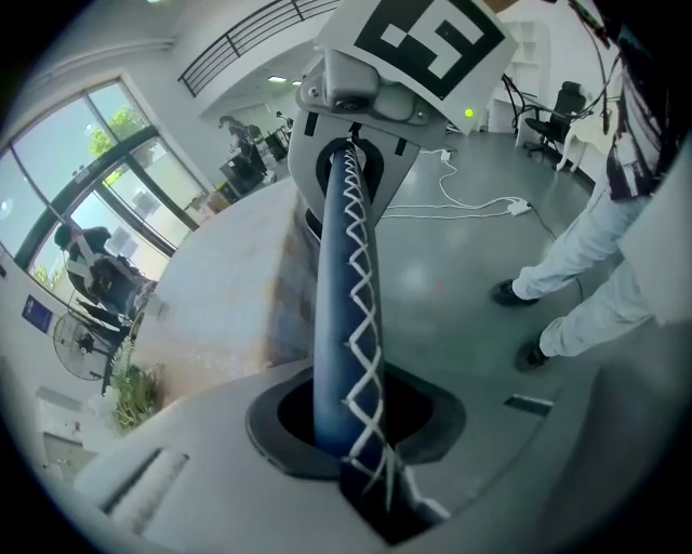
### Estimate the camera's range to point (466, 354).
Around 659 mm.

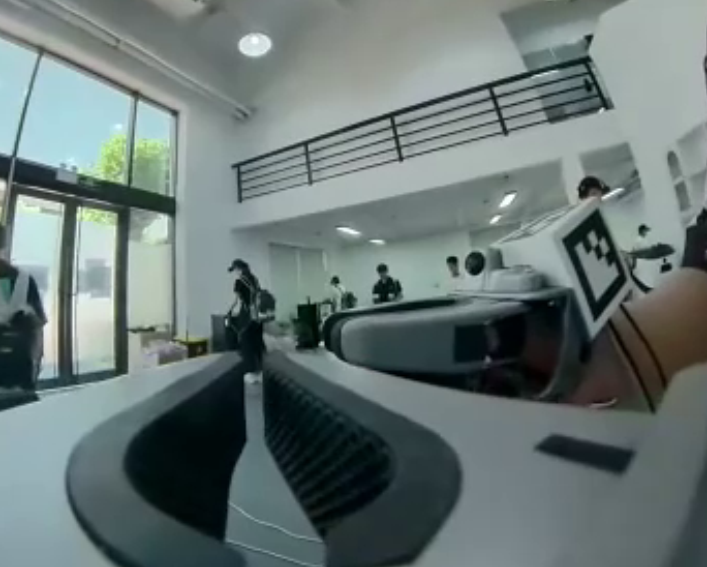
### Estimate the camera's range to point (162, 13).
Around 2920 mm.

